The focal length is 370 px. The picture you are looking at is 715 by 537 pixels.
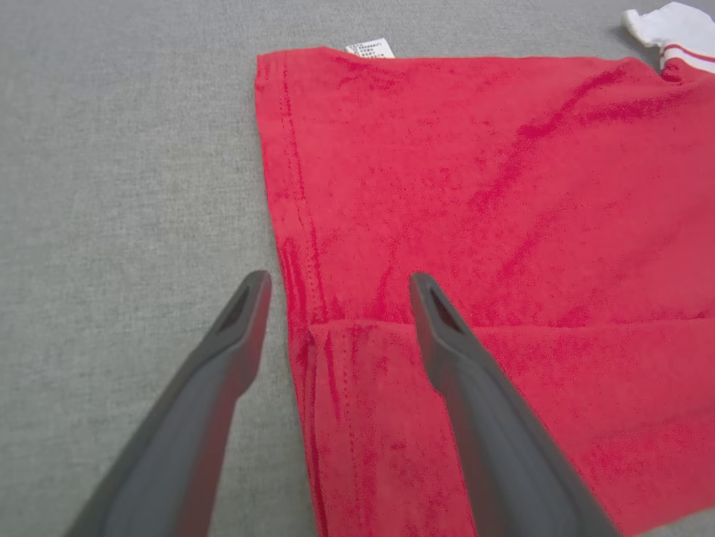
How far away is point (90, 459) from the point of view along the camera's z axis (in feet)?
0.396

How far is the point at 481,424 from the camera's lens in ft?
0.211

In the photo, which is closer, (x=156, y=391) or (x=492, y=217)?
(x=156, y=391)

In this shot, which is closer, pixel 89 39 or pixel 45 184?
pixel 45 184

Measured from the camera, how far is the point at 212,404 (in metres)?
0.067

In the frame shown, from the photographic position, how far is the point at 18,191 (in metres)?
0.153

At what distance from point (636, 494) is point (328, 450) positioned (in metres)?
0.116

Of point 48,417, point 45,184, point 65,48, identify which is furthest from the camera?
point 65,48

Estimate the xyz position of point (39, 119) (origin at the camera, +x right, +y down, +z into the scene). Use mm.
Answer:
(-158, -74, 171)

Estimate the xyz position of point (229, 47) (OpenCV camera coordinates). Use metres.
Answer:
(-0.075, -0.129, 0.206)

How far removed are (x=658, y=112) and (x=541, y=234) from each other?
12.7 cm

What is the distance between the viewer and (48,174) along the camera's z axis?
15.8 centimetres

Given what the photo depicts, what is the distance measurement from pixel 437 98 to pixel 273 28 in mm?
113

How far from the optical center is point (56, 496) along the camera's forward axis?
0.381ft

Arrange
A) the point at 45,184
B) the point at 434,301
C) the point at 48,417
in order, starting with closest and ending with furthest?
the point at 434,301 → the point at 48,417 → the point at 45,184

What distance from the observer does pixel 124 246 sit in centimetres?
14.7

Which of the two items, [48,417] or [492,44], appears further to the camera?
[492,44]

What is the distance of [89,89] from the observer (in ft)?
0.598

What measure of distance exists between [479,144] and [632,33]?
0.600 ft

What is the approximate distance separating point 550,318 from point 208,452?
13.6 cm

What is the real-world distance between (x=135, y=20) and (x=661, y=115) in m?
0.323

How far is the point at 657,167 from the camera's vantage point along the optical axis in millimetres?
192

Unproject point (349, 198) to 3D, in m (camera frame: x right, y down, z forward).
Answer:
(-0.004, -0.032, 0.164)
